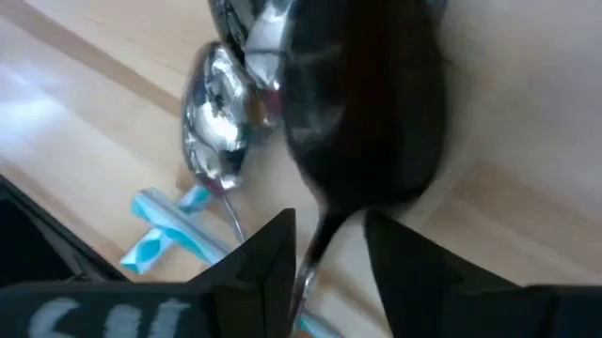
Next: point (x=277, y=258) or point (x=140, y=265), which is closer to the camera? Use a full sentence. Point (x=277, y=258) and point (x=140, y=265) differ in depth, and the closer of them is point (x=277, y=258).
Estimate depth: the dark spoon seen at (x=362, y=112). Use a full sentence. From the lens, the dark spoon seen at (x=362, y=112) is about 8.0 centimeters away.
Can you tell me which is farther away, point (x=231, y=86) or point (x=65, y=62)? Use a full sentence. Of point (x=231, y=86) and point (x=65, y=62), the one with the larger depth is point (x=65, y=62).
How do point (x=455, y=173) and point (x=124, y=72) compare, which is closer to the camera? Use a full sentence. When point (x=455, y=173) and point (x=124, y=72) are compared by distance to the camera, the closer is point (x=455, y=173).
